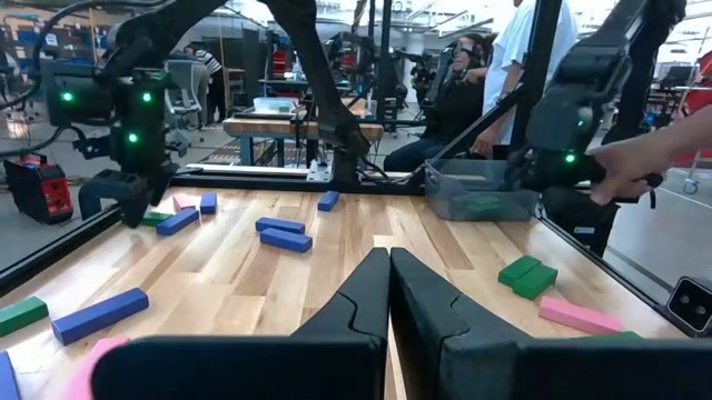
Operator check: the green block located at 26,311 left or right of TCP?
Left.
How far is the fingertip position from the pink block located at 560,311 (cm)?
35.8cm.
need to line up on the purple block located at 102,315, how much each way
Measure in cm.
Left 25.6cm, down 16.3cm.
How much more must the gripper move forward for its fingers to be level with the green block located at 26,311 (cm)?
19.0cm.
Need the vertical delta between the gripper's pointing axis and the green block located at 26,311 in gripper coordinates. Measure in cm.
Down 16.0cm.
Approach-axis distance from fingertips to the purple block located at 102,315, please. Measure in cm.
18.8cm.
